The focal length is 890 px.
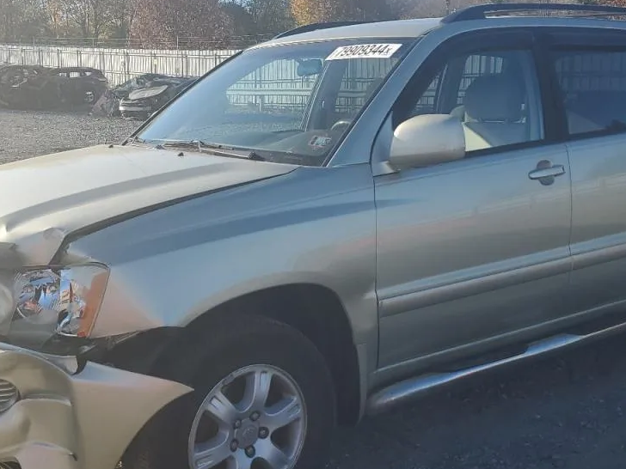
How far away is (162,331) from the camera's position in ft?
9.69

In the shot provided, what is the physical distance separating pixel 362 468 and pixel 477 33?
2.07 m

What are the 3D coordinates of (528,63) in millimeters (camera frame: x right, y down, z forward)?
(1049, -829, 4397)

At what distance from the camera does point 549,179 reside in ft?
13.7

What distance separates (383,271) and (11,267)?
143 centimetres

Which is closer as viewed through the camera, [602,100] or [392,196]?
[392,196]

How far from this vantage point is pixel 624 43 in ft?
16.1

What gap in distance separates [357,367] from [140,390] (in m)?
1.03

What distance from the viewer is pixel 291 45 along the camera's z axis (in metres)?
4.66

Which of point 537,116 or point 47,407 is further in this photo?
point 537,116

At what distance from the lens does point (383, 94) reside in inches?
150

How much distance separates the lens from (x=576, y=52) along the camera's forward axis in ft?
15.1

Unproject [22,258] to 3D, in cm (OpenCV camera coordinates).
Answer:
(-95, 8, 293)

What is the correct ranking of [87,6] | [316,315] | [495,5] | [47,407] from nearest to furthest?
1. [47,407]
2. [316,315]
3. [495,5]
4. [87,6]

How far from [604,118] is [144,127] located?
2.40 meters

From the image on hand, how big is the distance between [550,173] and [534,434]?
1.25 m

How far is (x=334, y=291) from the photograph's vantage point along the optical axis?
3435 mm

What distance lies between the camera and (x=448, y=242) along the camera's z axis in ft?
12.4

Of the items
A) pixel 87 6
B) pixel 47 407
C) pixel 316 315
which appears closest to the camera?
pixel 47 407

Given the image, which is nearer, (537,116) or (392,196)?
(392,196)

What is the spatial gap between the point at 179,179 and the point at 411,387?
1.29 metres

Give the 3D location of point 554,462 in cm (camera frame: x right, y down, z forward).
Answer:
(108, 102, 395)

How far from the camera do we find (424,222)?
3703 millimetres
